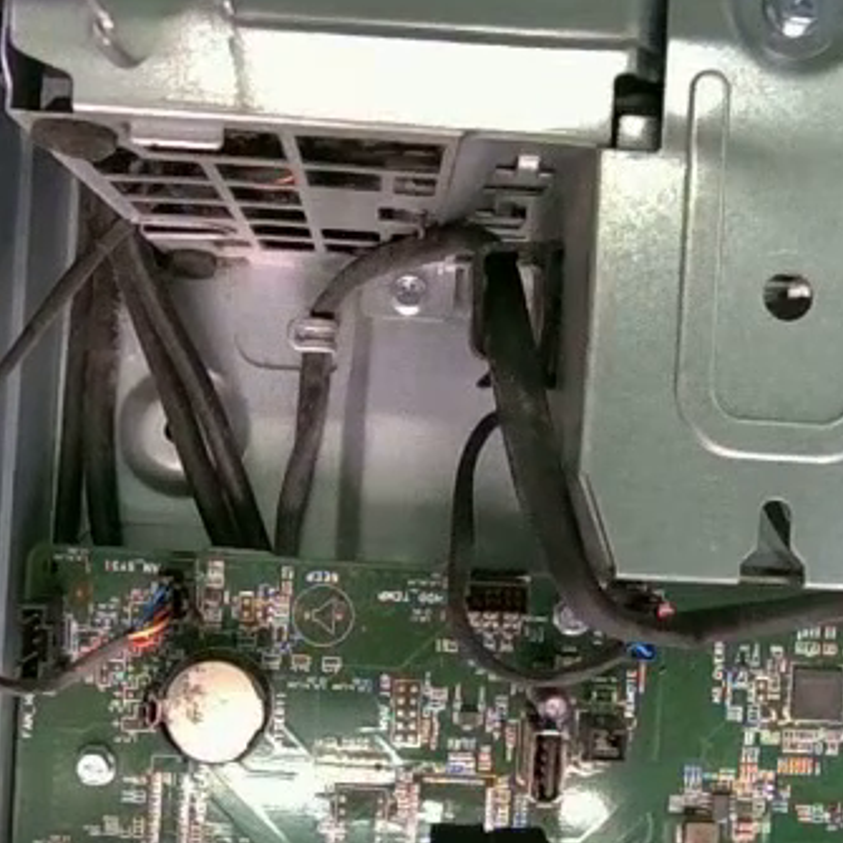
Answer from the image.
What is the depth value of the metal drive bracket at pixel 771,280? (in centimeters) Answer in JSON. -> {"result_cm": 12.2}
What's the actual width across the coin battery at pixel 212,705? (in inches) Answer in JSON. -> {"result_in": 0.9}
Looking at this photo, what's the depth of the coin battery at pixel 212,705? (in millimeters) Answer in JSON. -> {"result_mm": 194}
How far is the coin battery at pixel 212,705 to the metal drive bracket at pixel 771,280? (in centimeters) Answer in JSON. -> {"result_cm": 13.1}
